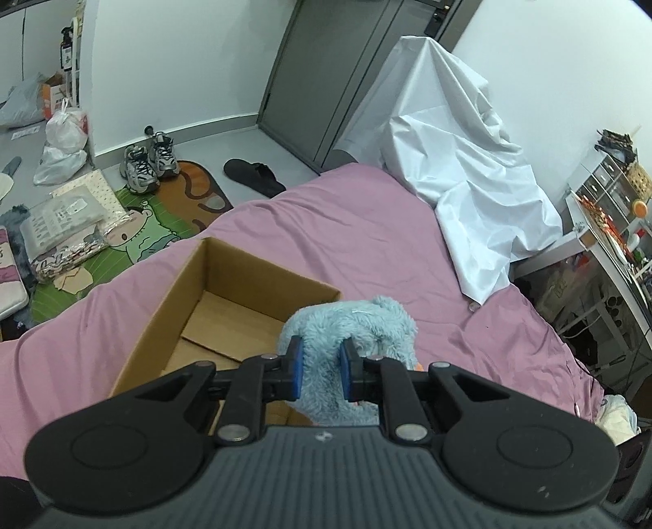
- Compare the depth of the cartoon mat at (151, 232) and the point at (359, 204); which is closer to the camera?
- The point at (359, 204).
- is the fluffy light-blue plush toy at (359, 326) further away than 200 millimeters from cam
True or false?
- False.
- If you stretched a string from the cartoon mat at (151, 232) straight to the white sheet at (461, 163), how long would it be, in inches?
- Approx. 37.9 inches.
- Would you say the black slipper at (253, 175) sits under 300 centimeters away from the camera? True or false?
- True.
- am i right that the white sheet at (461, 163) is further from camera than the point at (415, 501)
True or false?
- True.
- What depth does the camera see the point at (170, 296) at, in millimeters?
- Approx. 243 millimeters.
